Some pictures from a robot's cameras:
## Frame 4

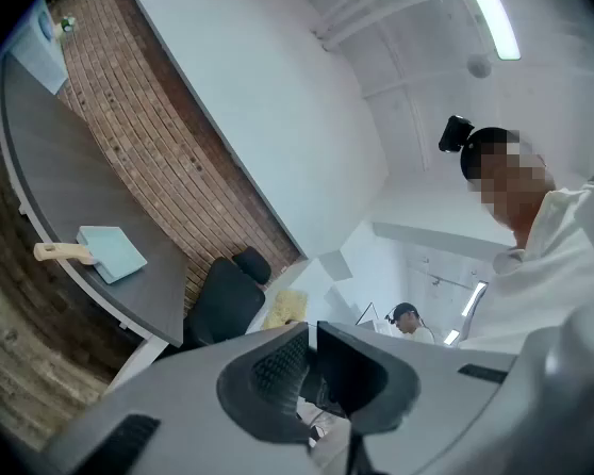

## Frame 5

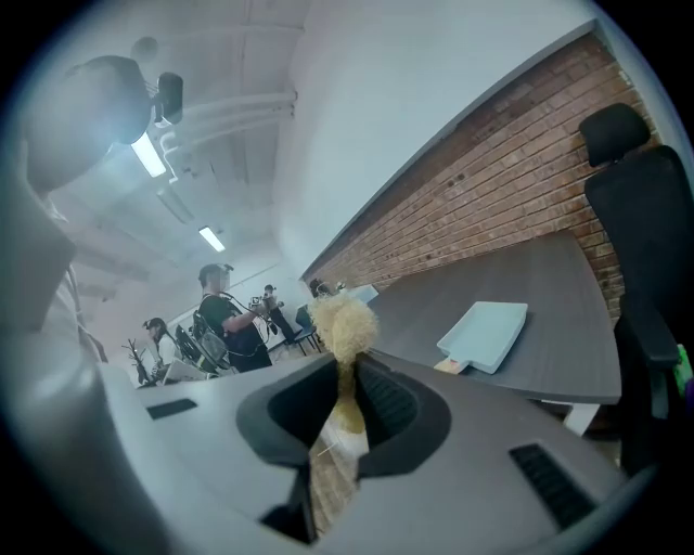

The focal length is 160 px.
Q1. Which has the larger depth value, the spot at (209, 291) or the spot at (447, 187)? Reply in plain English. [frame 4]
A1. The spot at (447, 187) is the farther one.

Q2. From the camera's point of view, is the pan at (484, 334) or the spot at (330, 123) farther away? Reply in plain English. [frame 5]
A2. The spot at (330, 123) is more distant.

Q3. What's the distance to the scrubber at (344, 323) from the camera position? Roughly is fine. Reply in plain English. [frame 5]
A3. Looks like 10 centimetres.

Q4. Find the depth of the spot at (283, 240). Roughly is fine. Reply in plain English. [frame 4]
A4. Looks like 141 centimetres.

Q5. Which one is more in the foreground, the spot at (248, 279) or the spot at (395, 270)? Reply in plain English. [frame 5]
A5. The spot at (395, 270) is closer.

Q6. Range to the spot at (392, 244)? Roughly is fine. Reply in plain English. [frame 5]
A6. That's 137 centimetres.

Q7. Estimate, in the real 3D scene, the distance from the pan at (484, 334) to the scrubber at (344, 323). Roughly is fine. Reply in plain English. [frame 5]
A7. roughly 44 centimetres

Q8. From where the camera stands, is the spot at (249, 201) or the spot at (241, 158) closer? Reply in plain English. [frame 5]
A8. The closer one is the spot at (241, 158).

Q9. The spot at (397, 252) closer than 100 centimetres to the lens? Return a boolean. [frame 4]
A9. false

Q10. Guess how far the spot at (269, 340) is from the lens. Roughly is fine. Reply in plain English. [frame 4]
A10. Around 8 centimetres.

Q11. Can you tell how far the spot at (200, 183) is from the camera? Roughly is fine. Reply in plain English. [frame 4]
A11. It's about 97 centimetres away.

